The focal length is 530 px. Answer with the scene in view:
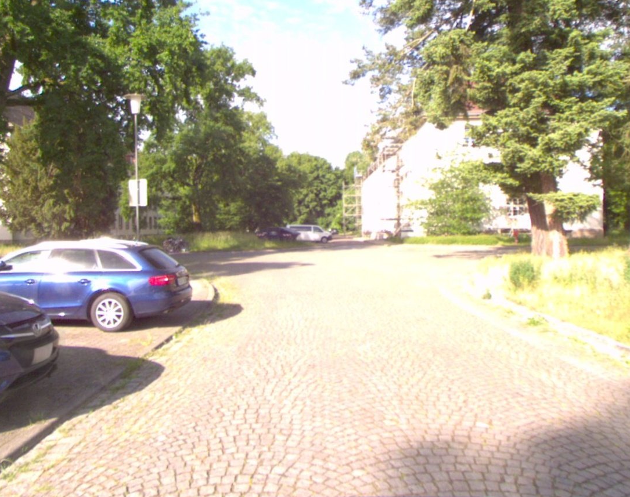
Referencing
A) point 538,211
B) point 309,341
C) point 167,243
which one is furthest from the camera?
point 167,243

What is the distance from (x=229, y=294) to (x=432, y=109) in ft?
30.0

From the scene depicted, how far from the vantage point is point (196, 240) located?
47383 mm

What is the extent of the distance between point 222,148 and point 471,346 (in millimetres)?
52729

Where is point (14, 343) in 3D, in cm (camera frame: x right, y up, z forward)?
(-257, -81, 453)

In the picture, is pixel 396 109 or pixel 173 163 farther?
pixel 173 163

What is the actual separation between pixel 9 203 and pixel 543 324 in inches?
1748

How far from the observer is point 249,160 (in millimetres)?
58611

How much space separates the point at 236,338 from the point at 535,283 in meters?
6.68

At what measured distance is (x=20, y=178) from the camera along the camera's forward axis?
4248 centimetres

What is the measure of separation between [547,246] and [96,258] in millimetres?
14762

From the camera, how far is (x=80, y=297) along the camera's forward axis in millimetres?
8382

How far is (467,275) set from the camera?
18.7m

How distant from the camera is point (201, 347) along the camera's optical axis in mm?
8053

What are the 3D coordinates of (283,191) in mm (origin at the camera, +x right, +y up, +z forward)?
(-4220, 7830, 72145)

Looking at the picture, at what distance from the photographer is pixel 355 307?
11.2 metres

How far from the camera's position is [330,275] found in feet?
59.4

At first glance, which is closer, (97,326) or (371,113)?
(97,326)

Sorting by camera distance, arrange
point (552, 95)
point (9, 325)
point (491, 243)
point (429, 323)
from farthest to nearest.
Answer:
point (491, 243), point (552, 95), point (429, 323), point (9, 325)

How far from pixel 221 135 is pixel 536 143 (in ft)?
152

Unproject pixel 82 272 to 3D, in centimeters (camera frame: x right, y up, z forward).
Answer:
(-434, -44, 991)

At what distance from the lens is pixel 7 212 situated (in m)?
41.8

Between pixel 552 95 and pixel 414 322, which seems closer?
pixel 414 322
